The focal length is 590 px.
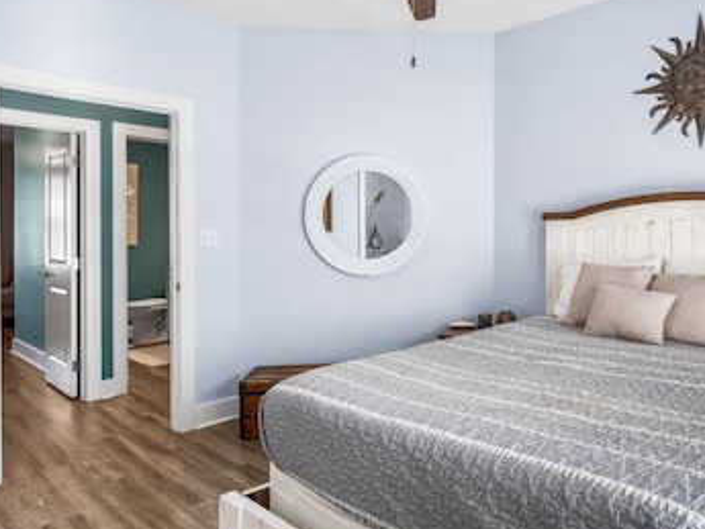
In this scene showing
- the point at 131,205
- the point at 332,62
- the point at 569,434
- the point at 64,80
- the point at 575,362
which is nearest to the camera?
the point at 569,434

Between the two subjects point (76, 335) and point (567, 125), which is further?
point (76, 335)

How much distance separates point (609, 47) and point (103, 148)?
11.9ft

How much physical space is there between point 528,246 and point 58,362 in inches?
146

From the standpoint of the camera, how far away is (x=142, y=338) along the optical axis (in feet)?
21.6

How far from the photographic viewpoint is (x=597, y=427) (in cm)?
150

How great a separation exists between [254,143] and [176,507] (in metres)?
2.24

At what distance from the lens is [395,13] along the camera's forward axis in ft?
12.0

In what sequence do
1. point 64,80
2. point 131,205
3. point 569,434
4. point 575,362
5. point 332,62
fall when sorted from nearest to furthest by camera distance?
point 569,434 → point 575,362 → point 64,80 → point 332,62 → point 131,205

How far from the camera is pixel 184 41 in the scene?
12.4 ft

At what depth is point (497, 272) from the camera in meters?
4.15

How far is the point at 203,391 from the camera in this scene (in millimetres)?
3963

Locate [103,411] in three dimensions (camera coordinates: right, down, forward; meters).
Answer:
(-1.65, 0.99, 4.37)

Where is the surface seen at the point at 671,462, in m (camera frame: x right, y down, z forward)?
(0.72, 0.45, 1.25)

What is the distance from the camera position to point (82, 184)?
4588 mm

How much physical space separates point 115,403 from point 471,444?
3700 millimetres

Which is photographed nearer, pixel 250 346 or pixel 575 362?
pixel 575 362

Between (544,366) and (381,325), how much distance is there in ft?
6.71

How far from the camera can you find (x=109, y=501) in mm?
2975

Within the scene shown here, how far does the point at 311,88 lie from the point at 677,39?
91.2 inches

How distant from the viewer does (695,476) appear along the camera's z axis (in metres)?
1.17

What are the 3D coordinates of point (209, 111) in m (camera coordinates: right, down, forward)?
(-0.88, -0.98, 3.90)

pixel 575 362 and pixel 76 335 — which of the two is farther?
pixel 76 335
